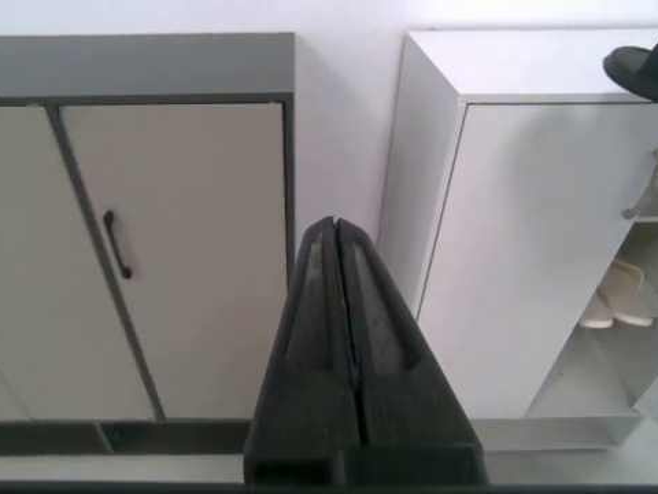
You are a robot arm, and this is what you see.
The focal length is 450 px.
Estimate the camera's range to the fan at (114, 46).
I'd need a view that shows the fan, and this one doesn't.
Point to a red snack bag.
I don't see a red snack bag.
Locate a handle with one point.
(647, 185)
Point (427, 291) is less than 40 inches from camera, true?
yes
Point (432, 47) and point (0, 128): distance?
20.9 inches
